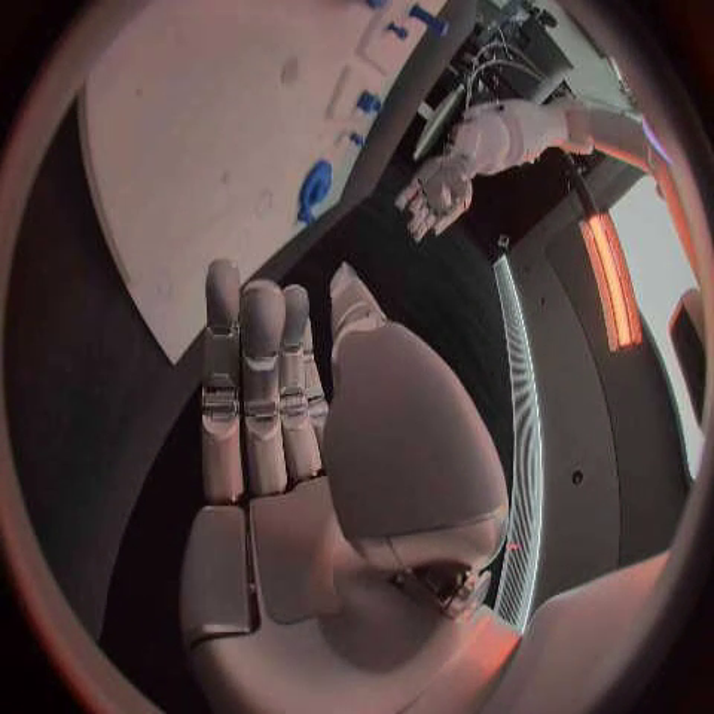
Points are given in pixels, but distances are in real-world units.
From point column 210, row 220 to point column 244, row 274 it is 101 mm.
The camera is separated from point column 244, row 274 by 222 mm.
The picture puts point column 305, row 185 at a depth of 212 mm.
